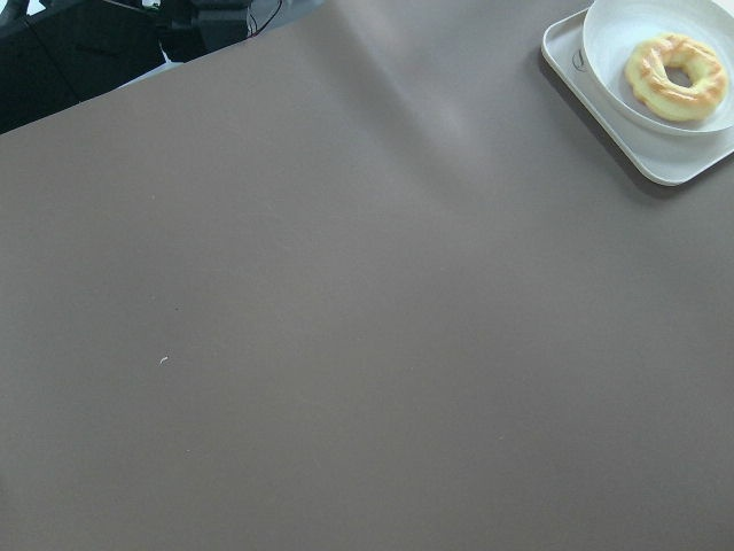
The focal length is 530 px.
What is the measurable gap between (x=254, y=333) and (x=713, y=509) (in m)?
0.41

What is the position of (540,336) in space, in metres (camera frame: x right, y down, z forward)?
(0.154, 0.052, 0.474)

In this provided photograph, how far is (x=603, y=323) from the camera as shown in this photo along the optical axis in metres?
0.48

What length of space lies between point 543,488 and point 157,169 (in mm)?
439

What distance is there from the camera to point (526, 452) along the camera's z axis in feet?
1.44

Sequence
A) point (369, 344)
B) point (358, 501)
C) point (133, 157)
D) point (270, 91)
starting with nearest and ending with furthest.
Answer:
point (358, 501) → point (369, 344) → point (133, 157) → point (270, 91)

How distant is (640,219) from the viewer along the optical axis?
522mm

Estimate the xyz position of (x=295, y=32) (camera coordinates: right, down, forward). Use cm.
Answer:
(-7.6, -26.0, 56.3)

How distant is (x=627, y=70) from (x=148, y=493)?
0.60m

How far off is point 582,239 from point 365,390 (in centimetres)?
25.3

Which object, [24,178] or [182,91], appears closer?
[24,178]

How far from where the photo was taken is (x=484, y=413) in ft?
1.47

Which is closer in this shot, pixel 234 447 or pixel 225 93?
pixel 234 447

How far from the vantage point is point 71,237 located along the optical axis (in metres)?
0.47

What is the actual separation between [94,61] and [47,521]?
1.446 feet

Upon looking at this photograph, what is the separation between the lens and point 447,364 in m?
0.46

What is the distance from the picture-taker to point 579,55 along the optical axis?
0.58 meters

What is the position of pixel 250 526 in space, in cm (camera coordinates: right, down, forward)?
(-8.9, 18.8, 40.5)

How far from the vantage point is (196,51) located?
0.58 metres

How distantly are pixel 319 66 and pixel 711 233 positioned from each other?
1.401 ft

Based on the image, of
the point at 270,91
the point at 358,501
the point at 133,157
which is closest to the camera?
the point at 358,501

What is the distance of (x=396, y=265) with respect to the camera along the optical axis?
485 mm
